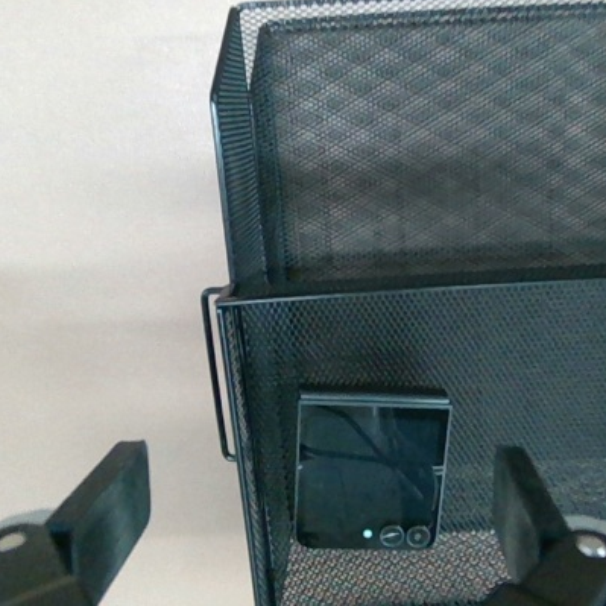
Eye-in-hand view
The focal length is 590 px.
Operator: Let's figure out how wide the small black phone is. Answer in metres.
Robot: Roughly 0.070 metres
Operator: distance from camera to the small black phone? Answer in metres.
Robot: Roughly 0.280 metres
